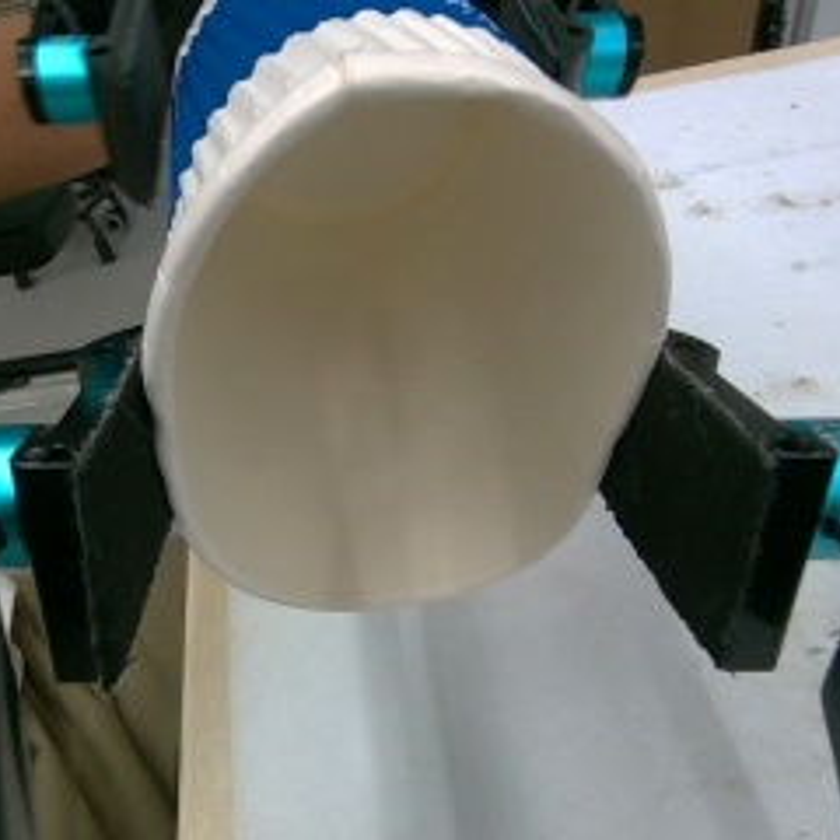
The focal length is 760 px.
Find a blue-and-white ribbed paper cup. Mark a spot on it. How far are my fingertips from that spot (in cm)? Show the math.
Where the fingertips would meet: at (389, 463), depth ≈ 11.2 cm
Blue-and-white ribbed paper cup: at (407, 306), depth ≈ 12.8 cm
Ahead = object depth − fingertip depth = 12.8 − 11.2 = 1.6 cm
Right of the fingertips ≈ 0.4 cm
Down from the fingertips ≈ -2.5 cm
Straight-line distance = √(ahead² + right² + down²) = √(1.6² + 0.4² + (-2.5)²) = 3.0 cm
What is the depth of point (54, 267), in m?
1.957
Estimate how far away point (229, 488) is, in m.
0.103
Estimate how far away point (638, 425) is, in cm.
10.1
